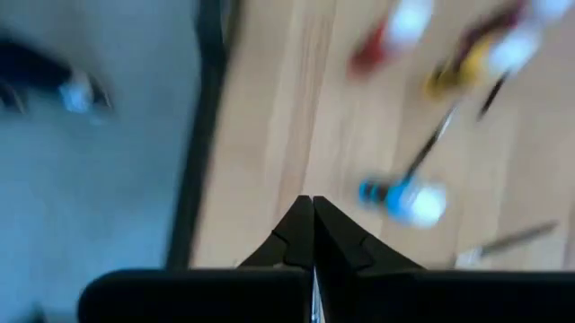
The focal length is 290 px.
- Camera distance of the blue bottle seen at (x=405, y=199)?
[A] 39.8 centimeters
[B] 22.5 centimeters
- B
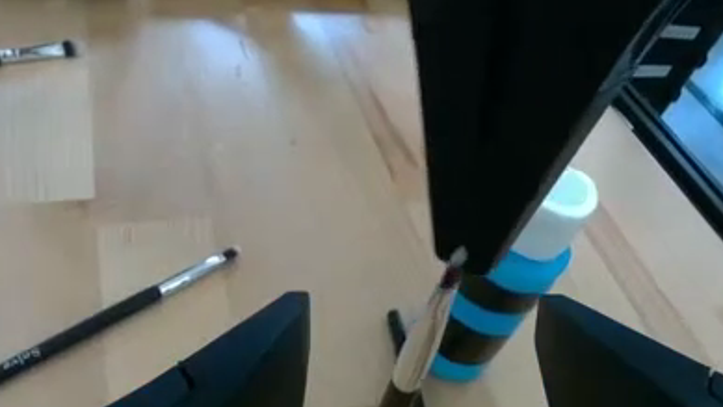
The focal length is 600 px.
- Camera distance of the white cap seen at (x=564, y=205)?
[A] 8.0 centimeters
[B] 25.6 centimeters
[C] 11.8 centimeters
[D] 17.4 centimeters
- D
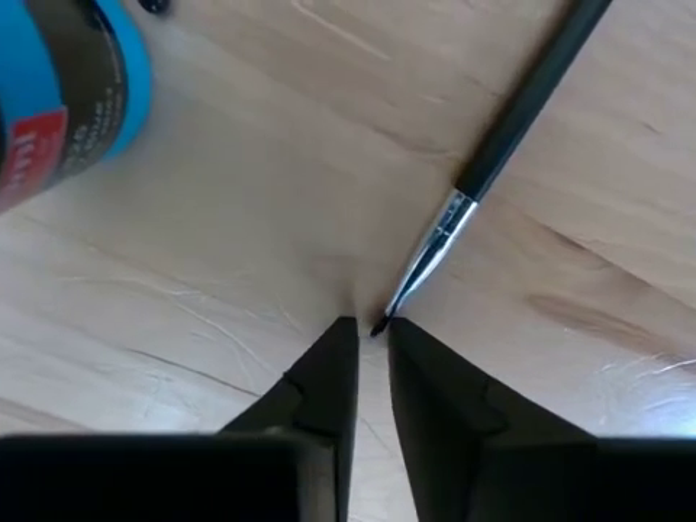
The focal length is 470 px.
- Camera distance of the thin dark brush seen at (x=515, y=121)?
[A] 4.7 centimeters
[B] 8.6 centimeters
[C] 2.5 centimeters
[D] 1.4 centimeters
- B
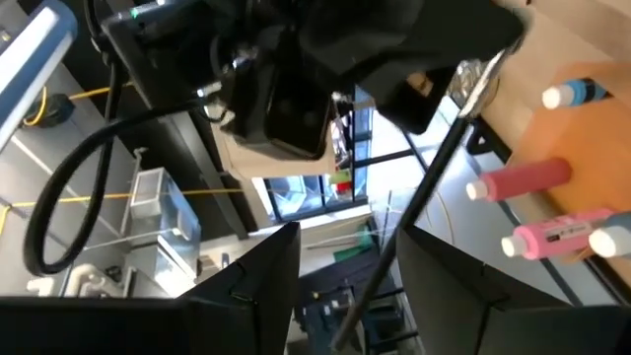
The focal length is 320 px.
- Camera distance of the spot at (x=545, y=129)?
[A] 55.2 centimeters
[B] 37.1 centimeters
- A
